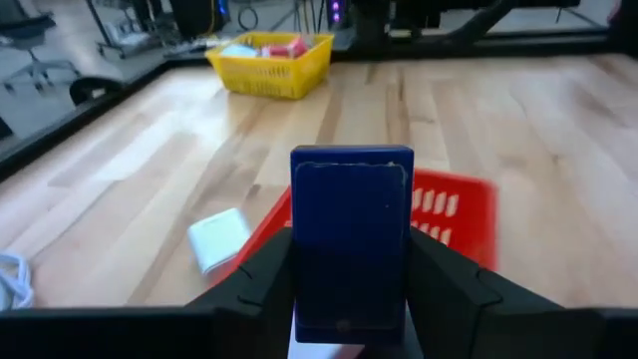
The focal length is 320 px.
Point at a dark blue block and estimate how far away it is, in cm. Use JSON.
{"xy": [351, 179], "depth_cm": 8.8}
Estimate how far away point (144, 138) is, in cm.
38.3
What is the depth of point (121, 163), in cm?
34.1
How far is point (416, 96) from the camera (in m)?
0.409
